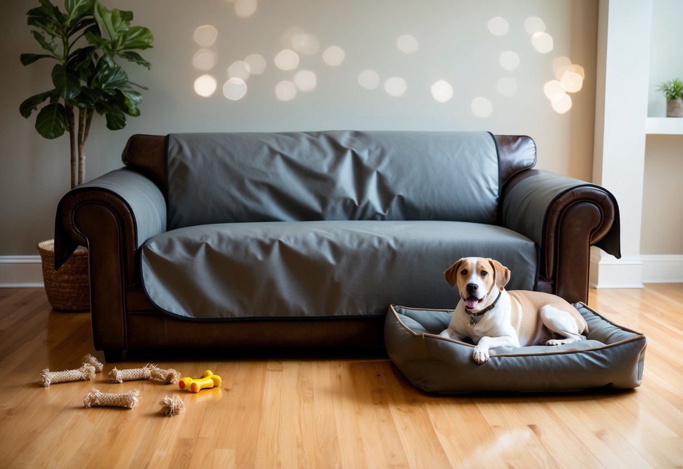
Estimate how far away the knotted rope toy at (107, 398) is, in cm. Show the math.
Opposite edges: (83, 399), (139, 399)
Real size ≈ 18.1 cm
Size in the image = 139 - 83 = 56 px
Focal length ≈ 630 px
Depth = focal length * real size / size in the image = 630 * 18.1 / 56 = 203.6 cm
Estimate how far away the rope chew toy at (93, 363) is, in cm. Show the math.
Opposite edges: (83, 357), (103, 369)
Real size ≈ 8.9 cm
Size in the image = sqrt((103 - 83)^2 + (369 - 357)^2) = 23 px
Depth = focal length * real size / size in the image = 630 * 8.9 / 23 = 243.8 cm
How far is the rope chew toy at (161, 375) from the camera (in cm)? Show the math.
Opposite edges: (147, 367), (180, 375)
Real size ≈ 12.5 cm
Size in the image = sqrt((180 - 147)^2 + (375 - 367)^2) = 34 px
Depth = focal length * real size / size in the image = 630 * 12.5 / 34 = 231.6 cm
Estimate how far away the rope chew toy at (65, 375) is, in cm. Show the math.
Opposite edges: (39, 378), (95, 370)
Real size ≈ 20.3 cm
Size in the image = sqrt((95 - 39)^2 + (378 - 370)^2) = 57 px
Depth = focal length * real size / size in the image = 630 * 20.3 / 57 = 224.4 cm
